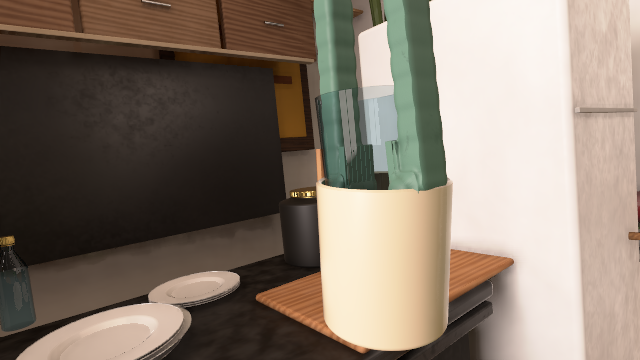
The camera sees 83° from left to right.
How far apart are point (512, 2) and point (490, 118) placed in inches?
10.65

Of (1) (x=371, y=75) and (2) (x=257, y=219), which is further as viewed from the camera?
(2) (x=257, y=219)

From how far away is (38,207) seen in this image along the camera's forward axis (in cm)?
153.6

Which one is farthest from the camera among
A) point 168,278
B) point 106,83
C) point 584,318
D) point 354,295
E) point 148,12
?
point 168,278

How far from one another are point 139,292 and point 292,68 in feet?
5.256

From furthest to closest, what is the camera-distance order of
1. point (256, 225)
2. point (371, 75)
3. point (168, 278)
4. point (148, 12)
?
1. point (256, 225)
2. point (168, 278)
3. point (148, 12)
4. point (371, 75)

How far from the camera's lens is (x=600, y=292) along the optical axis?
0.915 metres

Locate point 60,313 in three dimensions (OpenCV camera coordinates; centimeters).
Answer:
(-119.4, 61.4, 167.8)

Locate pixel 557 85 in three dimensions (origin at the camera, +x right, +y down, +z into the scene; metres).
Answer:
(0.525, -0.209, 0.806)

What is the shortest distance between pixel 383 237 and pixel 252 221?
213.7cm

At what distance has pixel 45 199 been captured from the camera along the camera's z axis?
1551 millimetres

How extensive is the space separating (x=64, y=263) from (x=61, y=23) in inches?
41.20

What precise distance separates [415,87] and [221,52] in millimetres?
1760

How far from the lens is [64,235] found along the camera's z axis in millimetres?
1592

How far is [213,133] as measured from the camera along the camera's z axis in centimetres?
202.2

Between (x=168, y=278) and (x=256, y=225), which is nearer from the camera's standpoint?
(x=168, y=278)

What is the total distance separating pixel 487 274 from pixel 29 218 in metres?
1.733

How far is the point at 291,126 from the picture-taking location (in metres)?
2.394

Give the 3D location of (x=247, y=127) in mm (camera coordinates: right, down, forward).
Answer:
(-428, -310, 2154)

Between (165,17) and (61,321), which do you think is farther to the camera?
(165,17)

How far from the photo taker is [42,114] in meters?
1.547

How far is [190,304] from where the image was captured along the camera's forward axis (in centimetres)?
83.2

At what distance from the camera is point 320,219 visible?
0.264m
